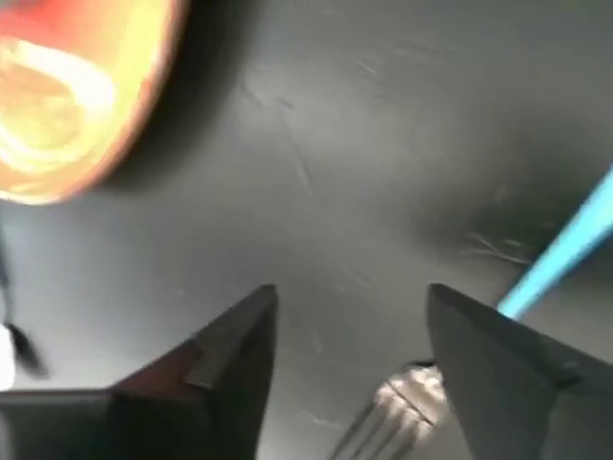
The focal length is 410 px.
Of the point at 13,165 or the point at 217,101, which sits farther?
the point at 13,165

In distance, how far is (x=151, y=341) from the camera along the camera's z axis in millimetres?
261

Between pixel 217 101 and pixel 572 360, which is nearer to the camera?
pixel 572 360

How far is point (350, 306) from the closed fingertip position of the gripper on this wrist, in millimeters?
81

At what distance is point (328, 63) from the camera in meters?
0.176

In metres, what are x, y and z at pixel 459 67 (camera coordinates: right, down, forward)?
(0.057, -0.060, 0.151)

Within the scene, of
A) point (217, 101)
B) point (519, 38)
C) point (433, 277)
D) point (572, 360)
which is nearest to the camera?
point (572, 360)

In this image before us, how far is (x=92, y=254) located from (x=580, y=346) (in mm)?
276

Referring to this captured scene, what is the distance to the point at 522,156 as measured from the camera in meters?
0.146

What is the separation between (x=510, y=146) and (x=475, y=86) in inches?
1.00

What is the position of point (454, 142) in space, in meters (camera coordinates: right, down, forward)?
(0.056, -0.033, 0.156)

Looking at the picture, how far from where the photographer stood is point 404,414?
0.184 meters

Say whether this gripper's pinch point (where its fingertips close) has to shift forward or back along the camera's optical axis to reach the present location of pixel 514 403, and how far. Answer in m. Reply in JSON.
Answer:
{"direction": "back", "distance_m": 0.042}

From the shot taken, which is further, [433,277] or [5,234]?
[5,234]

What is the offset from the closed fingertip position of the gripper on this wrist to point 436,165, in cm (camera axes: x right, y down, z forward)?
(3.8, -4.5, 5.2)

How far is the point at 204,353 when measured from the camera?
0.068 m

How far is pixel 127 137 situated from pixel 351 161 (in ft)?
0.369

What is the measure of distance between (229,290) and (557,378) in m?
0.182

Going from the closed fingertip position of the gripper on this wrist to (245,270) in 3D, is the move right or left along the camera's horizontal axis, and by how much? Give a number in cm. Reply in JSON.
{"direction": "left", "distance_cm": 4.4}

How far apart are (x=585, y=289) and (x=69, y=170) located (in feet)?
0.847

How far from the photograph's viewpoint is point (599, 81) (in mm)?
131

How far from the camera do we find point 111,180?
25.7 cm

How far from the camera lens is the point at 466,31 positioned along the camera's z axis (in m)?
0.148

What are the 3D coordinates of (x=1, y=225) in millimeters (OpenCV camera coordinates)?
(-240, -4, 329)

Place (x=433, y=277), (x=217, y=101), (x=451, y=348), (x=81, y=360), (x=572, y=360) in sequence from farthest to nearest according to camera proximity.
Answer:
(x=81, y=360)
(x=217, y=101)
(x=433, y=277)
(x=451, y=348)
(x=572, y=360)

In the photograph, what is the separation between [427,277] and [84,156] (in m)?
0.195

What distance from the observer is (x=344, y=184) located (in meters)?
0.181
